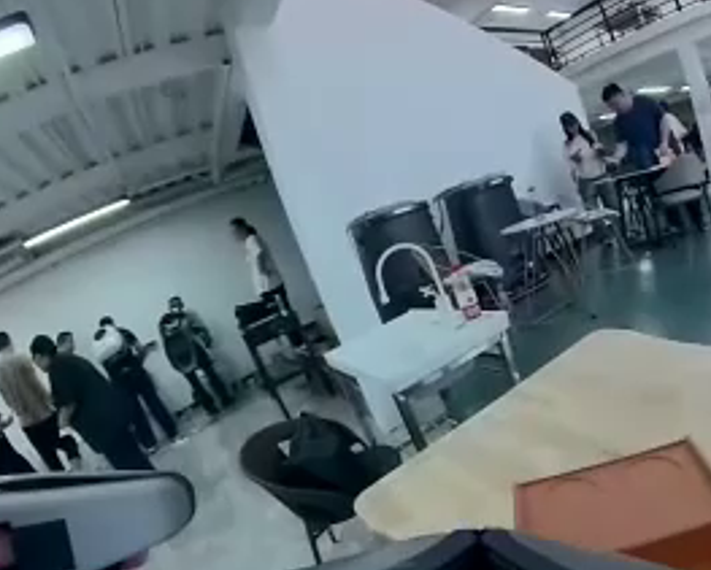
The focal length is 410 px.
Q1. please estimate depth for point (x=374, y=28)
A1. 3.34 m.

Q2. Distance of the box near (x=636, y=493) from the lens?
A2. 0.34 m.

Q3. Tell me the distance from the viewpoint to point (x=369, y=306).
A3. 2.74 m.

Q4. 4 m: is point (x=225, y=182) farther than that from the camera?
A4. Yes.

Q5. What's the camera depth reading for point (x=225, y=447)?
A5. 3.61 m.

